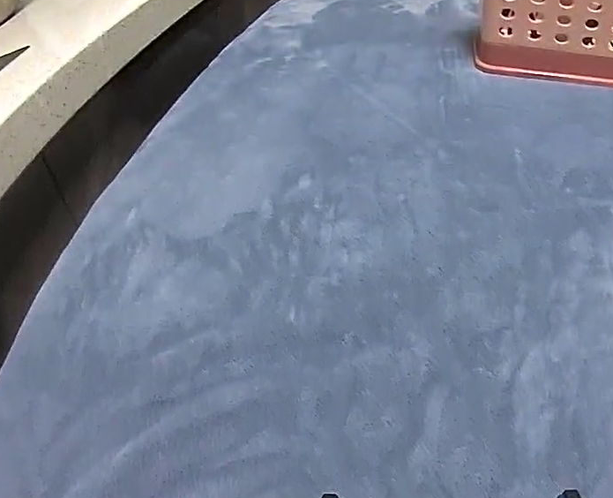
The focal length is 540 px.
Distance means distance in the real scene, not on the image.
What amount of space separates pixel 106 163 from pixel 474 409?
0.387m

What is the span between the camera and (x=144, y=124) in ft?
1.647

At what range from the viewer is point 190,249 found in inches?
10.82

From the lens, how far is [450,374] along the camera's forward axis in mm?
193

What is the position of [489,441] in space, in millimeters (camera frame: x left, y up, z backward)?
(-62, -66, -170)

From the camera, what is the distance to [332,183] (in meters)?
0.290

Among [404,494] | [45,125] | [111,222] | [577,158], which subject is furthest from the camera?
[45,125]

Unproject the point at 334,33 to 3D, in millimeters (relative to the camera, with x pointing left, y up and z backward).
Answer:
(-15, 188, -448)

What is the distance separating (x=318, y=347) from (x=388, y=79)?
0.742ft

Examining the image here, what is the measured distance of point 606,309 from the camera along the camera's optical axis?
199mm

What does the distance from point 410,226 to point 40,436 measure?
19.7 cm

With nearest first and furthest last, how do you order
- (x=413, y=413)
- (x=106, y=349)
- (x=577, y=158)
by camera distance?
(x=413, y=413) < (x=106, y=349) < (x=577, y=158)

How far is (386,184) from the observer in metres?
0.281

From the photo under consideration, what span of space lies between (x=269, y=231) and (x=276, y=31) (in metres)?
0.277

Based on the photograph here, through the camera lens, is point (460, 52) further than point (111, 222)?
Yes

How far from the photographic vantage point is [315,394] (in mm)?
199

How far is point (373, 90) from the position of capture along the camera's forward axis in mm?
359

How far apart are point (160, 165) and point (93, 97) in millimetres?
137

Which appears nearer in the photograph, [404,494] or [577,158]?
[404,494]

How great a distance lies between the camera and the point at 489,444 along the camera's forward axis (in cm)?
17.0

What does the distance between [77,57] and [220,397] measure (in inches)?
12.12

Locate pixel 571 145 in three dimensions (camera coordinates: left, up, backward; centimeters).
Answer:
(-14.8, 6.6, -28.4)

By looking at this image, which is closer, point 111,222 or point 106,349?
point 106,349
